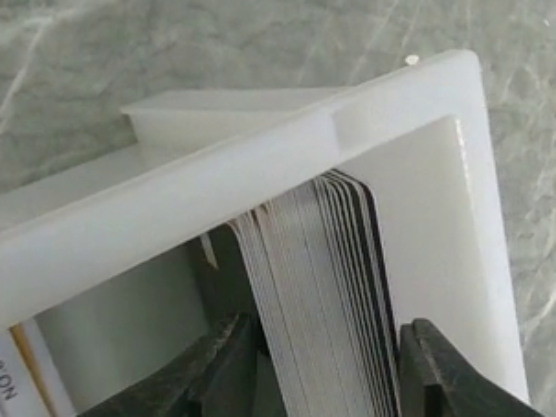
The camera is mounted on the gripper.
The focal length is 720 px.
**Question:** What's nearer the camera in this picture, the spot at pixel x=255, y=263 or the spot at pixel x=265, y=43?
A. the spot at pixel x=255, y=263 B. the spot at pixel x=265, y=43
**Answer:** A

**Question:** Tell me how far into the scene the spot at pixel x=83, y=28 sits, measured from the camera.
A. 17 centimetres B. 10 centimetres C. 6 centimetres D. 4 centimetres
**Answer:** A

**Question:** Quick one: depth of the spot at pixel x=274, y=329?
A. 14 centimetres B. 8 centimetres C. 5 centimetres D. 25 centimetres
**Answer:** A

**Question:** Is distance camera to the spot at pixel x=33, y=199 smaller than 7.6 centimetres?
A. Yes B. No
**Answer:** B

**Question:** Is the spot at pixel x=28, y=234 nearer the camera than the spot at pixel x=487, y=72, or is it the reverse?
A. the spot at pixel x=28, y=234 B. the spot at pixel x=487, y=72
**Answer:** A

